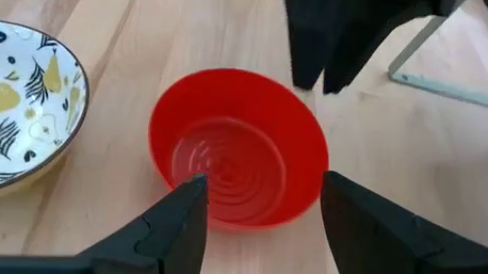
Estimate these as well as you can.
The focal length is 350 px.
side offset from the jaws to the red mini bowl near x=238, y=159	left 0.3 centimeters
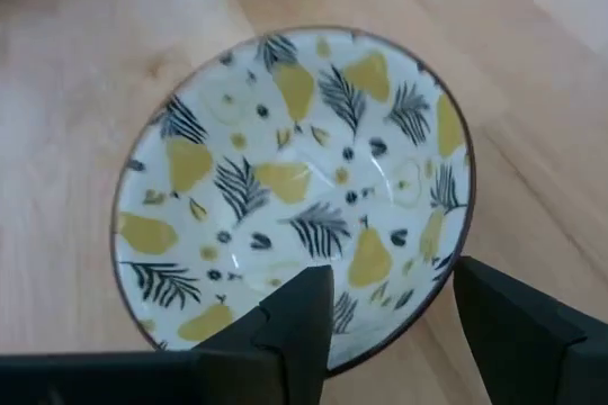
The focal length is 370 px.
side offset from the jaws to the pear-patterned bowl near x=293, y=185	left 3.7 centimeters
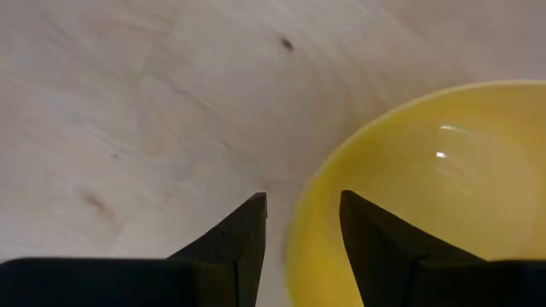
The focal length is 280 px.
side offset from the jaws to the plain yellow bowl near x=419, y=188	right 5.6 centimeters
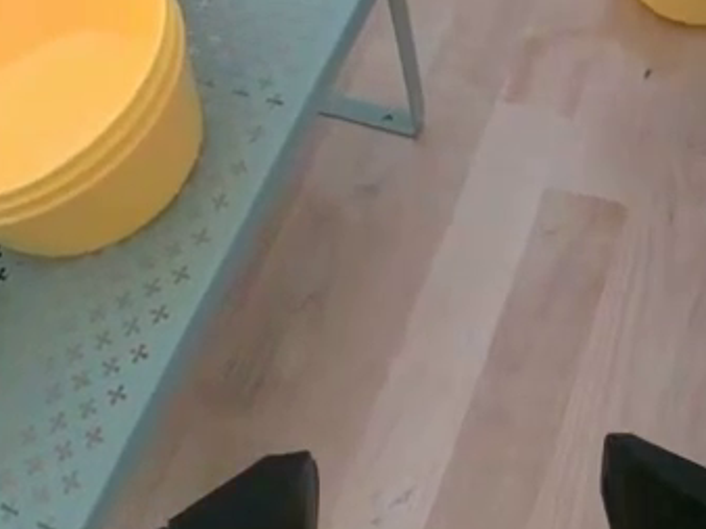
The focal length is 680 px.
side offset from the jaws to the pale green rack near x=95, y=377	left 11.3 centimeters
